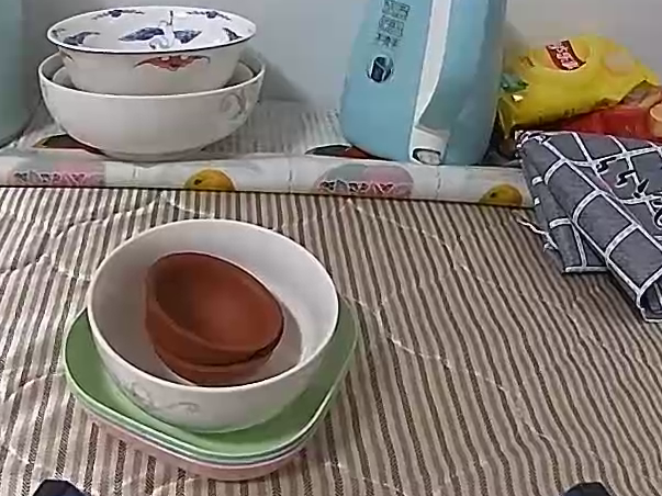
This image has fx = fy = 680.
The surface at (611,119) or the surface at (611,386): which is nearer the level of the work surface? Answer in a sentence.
The surface at (611,386) is lower.
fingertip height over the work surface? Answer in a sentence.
I'd estimate 17.4 centimeters.
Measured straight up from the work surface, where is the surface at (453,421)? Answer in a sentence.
It's 0.0 centimeters up.
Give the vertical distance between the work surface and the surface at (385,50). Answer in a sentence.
It's 10.5 centimeters up.
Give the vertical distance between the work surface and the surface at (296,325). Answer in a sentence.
It's 5.4 centimeters up.
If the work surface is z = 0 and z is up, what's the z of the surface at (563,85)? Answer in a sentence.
It's 8.6 centimeters up.
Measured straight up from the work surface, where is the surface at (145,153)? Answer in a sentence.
Its height is 2.7 centimeters.
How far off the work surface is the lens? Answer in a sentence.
The camera is at 28.5 centimeters.
